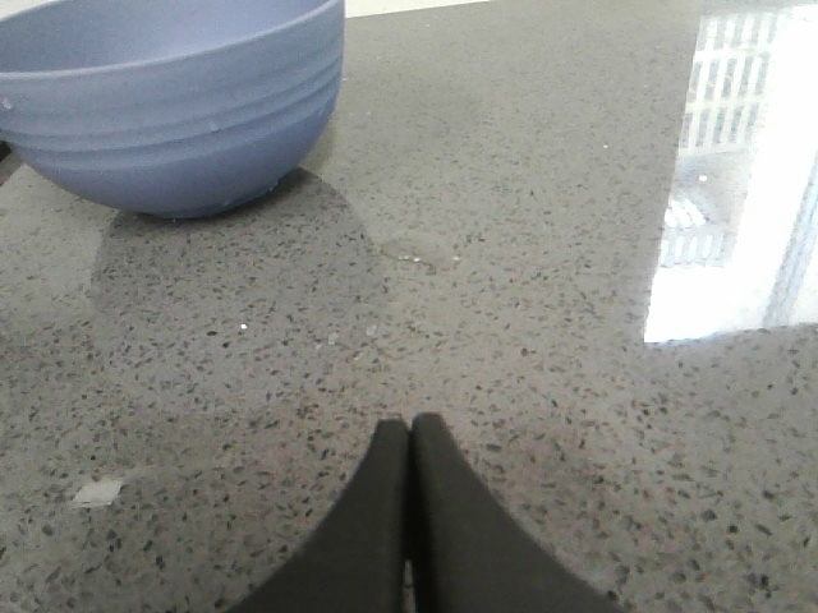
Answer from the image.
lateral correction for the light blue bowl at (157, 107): left
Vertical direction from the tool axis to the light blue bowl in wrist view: up
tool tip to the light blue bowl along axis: 11.0 cm
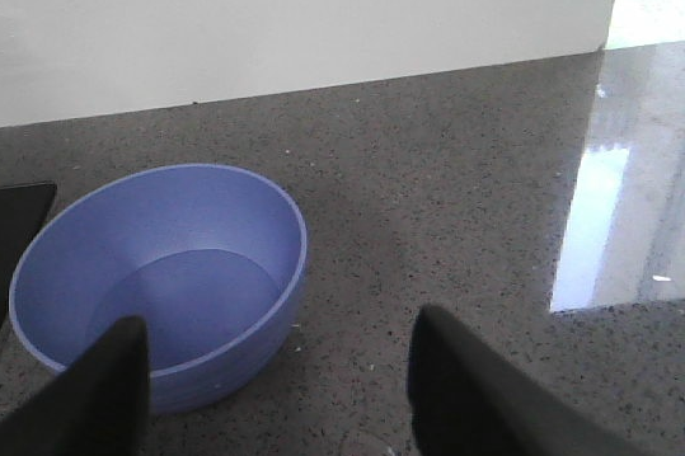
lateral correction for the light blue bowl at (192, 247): left
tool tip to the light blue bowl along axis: 26.1 cm
